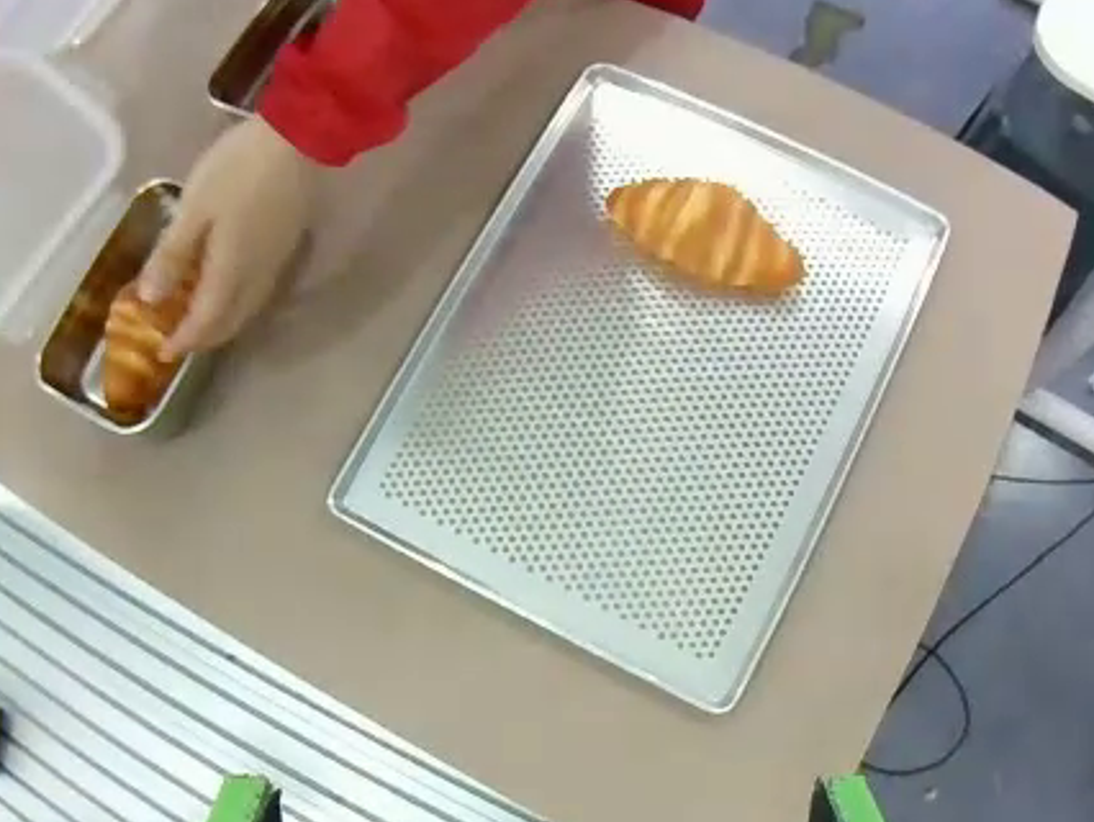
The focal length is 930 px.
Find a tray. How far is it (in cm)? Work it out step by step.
Pixel: (620, 466)
Opposite edges: (455, 272), (844, 474)
Apparent size = √((844 - 455)² + (474 - 272)²) = 438 px
Physical size ≈ 31.1 cm
Distance = focal length · physical size / apparent size = 930 · 31.1 / 438 = 66.0 cm
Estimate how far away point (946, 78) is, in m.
1.63
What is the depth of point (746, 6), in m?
1.69
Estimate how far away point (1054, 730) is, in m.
1.42
